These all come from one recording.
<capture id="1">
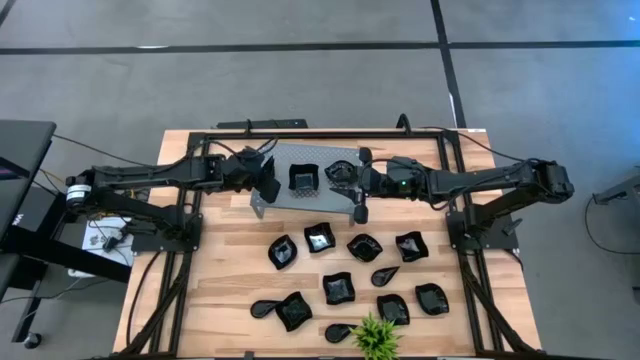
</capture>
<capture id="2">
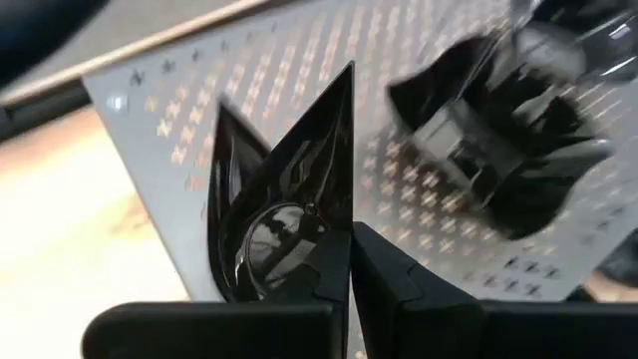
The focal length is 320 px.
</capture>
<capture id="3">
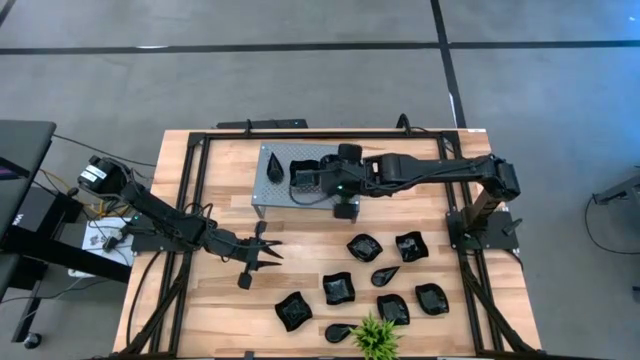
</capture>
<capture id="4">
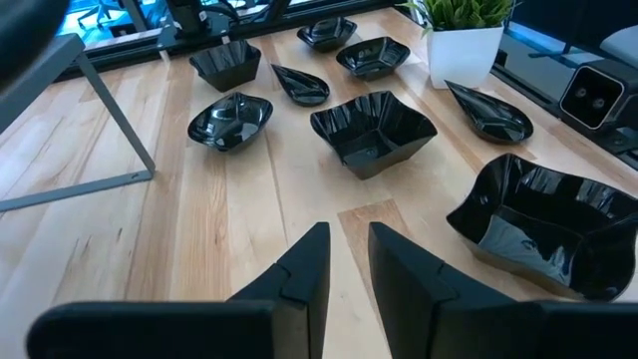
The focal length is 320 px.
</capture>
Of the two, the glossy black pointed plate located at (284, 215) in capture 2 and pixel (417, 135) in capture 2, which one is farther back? Pixel (417, 135) in capture 2 is the farther one.
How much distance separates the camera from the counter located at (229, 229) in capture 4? 0.256 m or so.
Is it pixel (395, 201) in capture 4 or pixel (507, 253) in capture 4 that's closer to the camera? Pixel (507, 253) in capture 4 is nearer the lens.
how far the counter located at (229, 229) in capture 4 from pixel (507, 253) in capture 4 Roughly 0.200 m in a straight line.
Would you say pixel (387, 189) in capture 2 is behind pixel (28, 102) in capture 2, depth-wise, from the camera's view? no
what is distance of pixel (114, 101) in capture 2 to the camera It's 0.152 m away.
